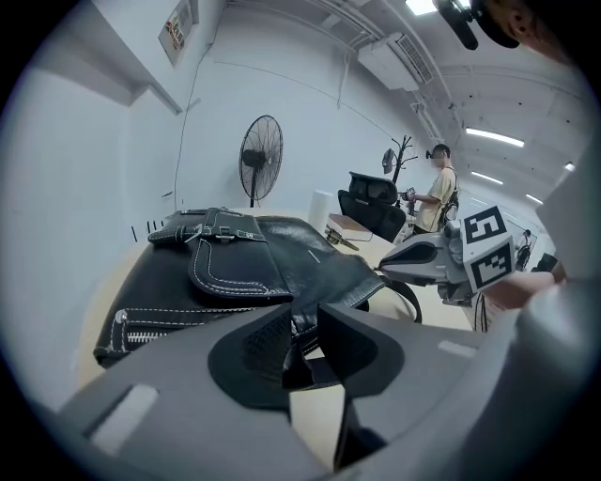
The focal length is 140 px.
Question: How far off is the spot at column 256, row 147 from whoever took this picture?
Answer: Close to 110.0cm.

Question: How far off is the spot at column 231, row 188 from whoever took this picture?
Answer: Close to 132.3cm.

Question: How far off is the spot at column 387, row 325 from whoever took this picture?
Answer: Close to 5.9cm.

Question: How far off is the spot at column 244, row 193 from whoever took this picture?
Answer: Close to 140.0cm.

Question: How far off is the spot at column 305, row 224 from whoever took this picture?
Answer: Close to 32.3cm.

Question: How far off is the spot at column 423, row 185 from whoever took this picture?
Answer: Close to 313.2cm.

